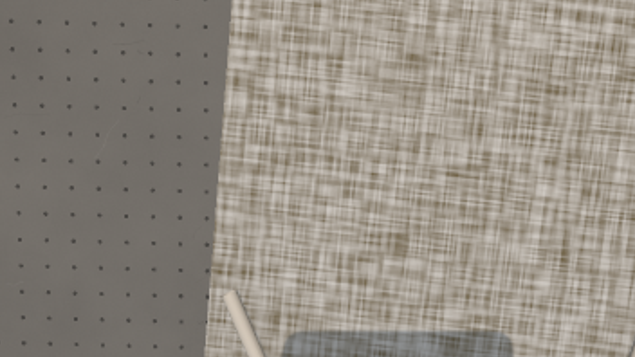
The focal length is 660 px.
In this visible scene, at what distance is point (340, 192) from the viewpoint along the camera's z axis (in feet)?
0.81

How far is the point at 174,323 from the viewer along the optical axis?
26.1 cm

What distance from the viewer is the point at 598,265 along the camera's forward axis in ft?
0.77

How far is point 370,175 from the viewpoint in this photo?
244mm

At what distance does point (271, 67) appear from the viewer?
24.7 cm

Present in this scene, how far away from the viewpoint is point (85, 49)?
257mm

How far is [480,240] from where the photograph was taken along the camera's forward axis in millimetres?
240

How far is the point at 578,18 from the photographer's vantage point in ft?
0.75

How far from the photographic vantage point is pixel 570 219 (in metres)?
0.23
